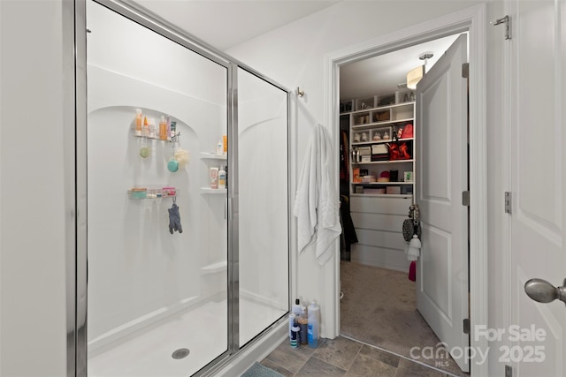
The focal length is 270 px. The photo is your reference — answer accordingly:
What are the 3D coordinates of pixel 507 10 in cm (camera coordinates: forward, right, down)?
(111, 93, -74)

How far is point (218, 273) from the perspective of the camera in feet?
7.06

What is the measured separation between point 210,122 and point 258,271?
1.32 m

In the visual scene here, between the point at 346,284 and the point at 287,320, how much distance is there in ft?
4.16

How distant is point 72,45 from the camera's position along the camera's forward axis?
947 millimetres

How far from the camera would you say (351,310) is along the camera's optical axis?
2.43 m

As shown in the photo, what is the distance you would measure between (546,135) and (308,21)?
186cm

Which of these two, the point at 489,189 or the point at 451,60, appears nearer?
the point at 489,189

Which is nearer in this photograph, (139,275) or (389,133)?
(139,275)

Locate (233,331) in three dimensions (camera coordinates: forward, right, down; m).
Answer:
(1.71, -0.32, 0.92)

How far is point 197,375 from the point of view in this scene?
1460 millimetres

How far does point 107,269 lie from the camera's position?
1848mm

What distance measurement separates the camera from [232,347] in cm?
167

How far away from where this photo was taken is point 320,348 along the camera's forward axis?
1858 mm

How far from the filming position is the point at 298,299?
204cm

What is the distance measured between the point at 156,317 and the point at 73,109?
1737 mm

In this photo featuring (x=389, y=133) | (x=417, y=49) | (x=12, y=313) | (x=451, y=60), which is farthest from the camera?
(x=389, y=133)

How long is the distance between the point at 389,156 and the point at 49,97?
12.4ft

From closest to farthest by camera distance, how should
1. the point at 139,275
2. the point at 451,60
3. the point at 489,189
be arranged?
the point at 489,189 < the point at 451,60 < the point at 139,275

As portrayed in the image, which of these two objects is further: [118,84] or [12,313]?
[118,84]

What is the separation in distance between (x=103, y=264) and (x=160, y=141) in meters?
0.99

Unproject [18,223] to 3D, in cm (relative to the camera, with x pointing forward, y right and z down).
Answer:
(71, -70, 9)

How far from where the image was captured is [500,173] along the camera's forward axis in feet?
4.44
